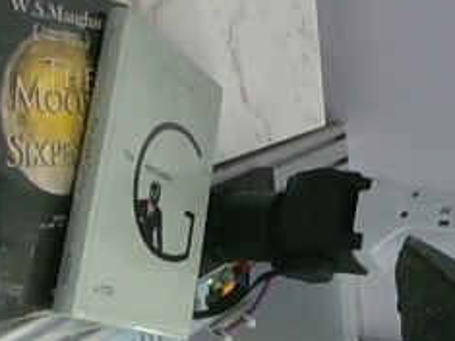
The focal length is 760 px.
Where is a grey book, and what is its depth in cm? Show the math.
Position in the image: (151, 130)
Edges: (120, 327), (171, 45)
Span in the image = √((171 - 120)² + (327 - 45)²) = 287 px
Physical span ≈ 21.4 cm
Depth = focal length × physical span / span in the image = 760 × 21.4 / 287 = 56.7 cm
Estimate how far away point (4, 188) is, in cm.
46.8
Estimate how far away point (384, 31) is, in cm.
88.6
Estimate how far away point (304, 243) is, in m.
0.595
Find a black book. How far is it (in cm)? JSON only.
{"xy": [28, 33], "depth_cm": 48.5}
